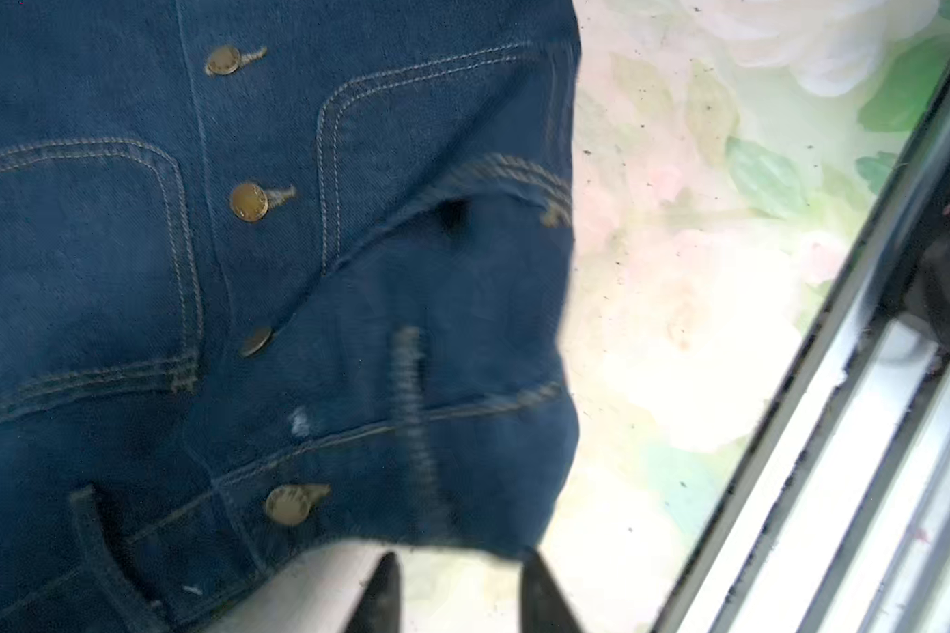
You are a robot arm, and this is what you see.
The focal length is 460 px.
Left/right offset of the denim located at (61, 444) with respect to the end effector? Round it.
Left by 6 in.
In the direction the gripper is pointing, how far off is the denim located at (61, 444)? Round it.
~3 in.
